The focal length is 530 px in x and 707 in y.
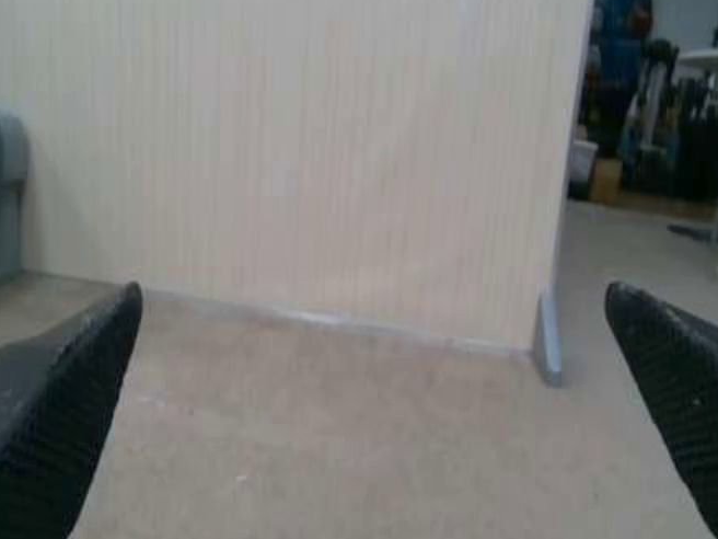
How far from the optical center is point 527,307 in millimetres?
1210

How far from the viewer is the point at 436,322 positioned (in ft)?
4.049

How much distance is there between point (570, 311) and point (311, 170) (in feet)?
2.671

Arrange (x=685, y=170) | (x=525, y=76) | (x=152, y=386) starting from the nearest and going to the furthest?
1. (x=152, y=386)
2. (x=525, y=76)
3. (x=685, y=170)

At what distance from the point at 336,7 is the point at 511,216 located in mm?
498

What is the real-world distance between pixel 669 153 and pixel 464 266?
4.838 metres

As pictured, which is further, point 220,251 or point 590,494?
point 220,251

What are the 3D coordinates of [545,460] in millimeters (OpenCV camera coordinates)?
(279, 216, 815)

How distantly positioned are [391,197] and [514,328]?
0.358 metres

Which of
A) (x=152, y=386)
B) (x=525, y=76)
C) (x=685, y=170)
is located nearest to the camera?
(x=152, y=386)

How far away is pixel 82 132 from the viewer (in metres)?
1.194

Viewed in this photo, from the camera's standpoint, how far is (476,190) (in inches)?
45.70

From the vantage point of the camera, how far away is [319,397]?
0.908m

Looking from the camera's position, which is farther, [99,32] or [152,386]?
[99,32]

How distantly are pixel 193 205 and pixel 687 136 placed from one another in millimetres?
5194

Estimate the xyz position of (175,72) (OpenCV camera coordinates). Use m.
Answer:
(-0.408, -0.326, 1.151)

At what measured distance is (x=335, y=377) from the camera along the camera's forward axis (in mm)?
987

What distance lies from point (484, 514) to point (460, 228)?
23.11 inches

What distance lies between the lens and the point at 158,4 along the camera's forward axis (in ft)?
3.679

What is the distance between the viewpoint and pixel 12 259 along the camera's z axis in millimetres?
1235

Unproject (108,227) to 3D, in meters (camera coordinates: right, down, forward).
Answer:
(-0.605, -0.076, 1.242)

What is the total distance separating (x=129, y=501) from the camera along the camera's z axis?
0.609 metres
